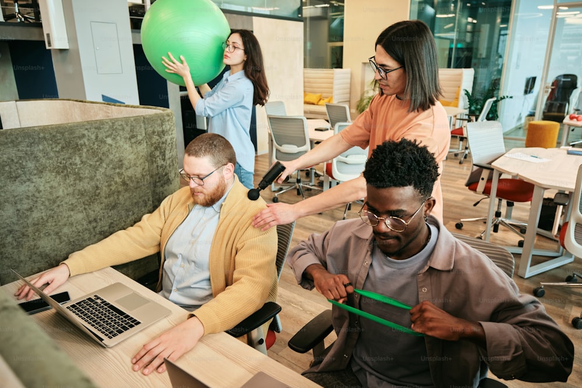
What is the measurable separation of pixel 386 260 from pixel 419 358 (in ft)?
1.00

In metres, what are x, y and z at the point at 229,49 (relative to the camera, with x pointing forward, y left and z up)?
(2.29, 0.35, 0.82)

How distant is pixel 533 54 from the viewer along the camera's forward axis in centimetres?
751

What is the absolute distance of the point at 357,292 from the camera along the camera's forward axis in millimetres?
1204

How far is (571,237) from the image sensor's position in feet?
8.53

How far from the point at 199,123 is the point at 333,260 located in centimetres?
512

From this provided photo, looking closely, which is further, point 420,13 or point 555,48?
point 420,13

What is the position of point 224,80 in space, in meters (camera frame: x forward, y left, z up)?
(2.73, 0.45, 0.77)

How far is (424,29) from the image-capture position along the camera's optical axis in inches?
59.6

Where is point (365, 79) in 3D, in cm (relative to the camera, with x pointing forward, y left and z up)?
(934, -173, 267)

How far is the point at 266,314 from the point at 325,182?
129 inches

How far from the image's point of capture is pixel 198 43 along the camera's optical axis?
2.06 metres

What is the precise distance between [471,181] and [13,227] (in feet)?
11.9

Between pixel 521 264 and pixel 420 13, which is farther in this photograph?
pixel 420 13

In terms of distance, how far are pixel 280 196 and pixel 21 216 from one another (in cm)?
371

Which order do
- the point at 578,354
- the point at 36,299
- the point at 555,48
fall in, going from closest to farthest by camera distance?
the point at 36,299 < the point at 578,354 < the point at 555,48

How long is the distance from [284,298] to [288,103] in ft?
16.4

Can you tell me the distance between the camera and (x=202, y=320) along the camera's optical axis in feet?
4.03

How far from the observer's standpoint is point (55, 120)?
2570 mm

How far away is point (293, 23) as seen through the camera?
6.97 m

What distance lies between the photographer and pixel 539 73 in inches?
295

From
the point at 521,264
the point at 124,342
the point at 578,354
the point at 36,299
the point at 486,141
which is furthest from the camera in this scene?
the point at 486,141

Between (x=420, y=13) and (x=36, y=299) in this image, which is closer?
(x=36, y=299)
